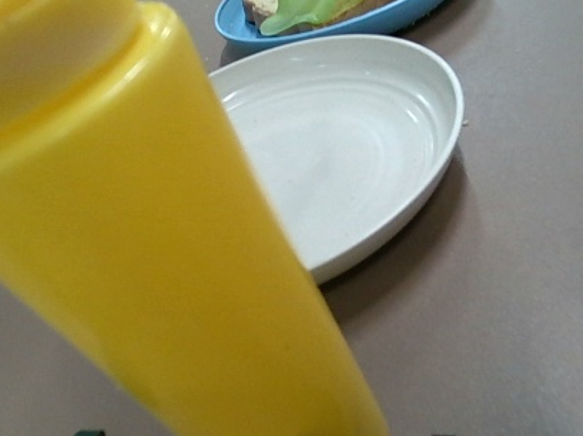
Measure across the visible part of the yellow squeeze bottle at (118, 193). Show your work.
True size ~ 4.6 cm
Endpoints: (20, 296), (215, 93)
Apparent size = sqrt((215 - 20)**2 + (296 - 93)**2) = 281 px
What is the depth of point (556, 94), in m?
0.257
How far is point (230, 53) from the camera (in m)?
0.419
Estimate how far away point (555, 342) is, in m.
0.173
